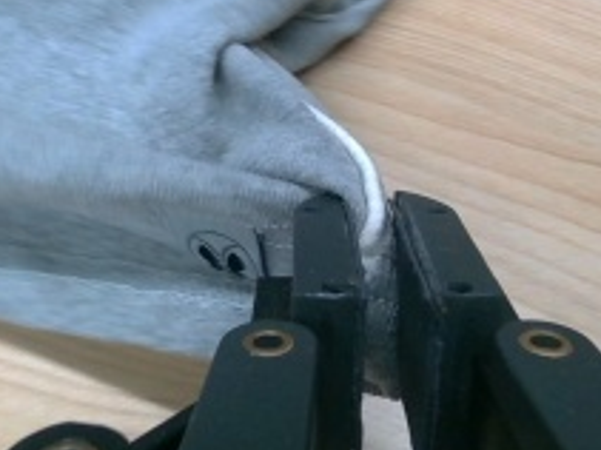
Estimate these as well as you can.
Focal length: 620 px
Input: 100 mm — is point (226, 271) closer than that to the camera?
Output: No
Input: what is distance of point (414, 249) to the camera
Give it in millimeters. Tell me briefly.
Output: From the viewpoint of this photo, point (414, 249) is 91 mm away.
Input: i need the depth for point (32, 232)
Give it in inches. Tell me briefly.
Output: The distance from the camera to point (32, 232) is 5.7 in.
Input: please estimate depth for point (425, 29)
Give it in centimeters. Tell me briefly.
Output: The camera sees point (425, 29) at a depth of 19.7 cm.
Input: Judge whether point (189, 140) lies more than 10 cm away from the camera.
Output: Yes
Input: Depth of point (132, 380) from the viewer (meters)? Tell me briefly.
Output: From the lens, point (132, 380) is about 0.146 m away.
